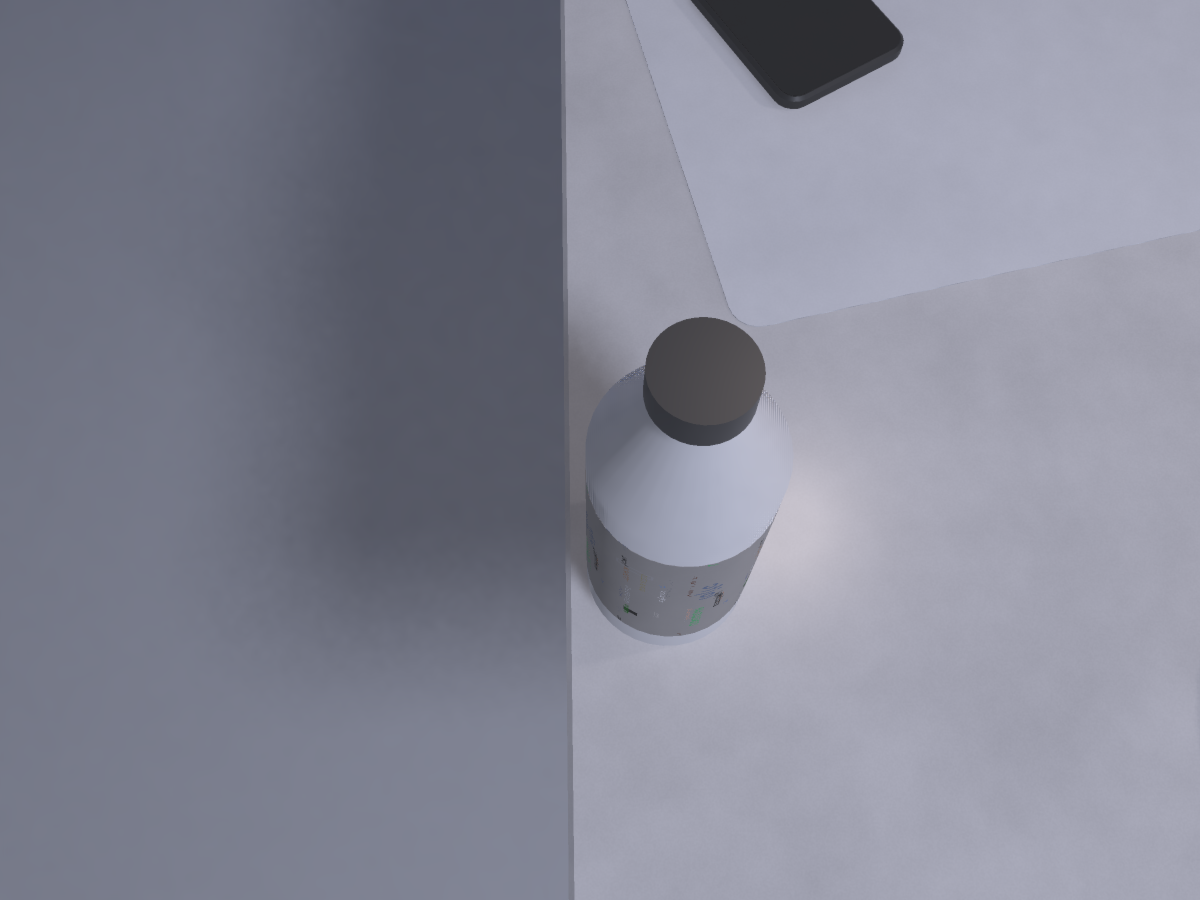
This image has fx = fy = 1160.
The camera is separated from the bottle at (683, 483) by 12.1 in.
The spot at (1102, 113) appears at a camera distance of 20.7 in.
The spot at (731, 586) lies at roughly 14.9 in from the camera.
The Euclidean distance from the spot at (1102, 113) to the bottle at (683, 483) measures 13.4 in.
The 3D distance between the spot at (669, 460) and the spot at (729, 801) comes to 6.4 in.
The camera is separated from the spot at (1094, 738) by 16.5 in.
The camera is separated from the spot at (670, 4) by 21.6 in.
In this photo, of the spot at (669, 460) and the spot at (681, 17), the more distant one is the spot at (681, 17).
